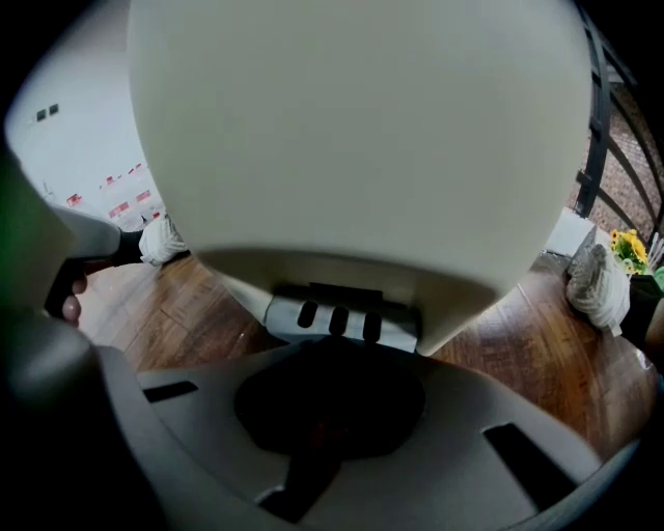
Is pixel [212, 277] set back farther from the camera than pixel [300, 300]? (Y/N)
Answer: Y.
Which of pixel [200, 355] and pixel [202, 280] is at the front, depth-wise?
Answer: pixel [200, 355]
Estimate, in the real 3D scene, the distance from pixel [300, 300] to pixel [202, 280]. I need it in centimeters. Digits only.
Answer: 19.1
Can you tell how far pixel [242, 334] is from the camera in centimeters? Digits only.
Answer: 13.2
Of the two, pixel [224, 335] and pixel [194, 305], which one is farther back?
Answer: pixel [194, 305]
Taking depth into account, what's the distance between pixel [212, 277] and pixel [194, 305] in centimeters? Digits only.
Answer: 5.3
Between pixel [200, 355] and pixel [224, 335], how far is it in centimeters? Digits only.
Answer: 3.2
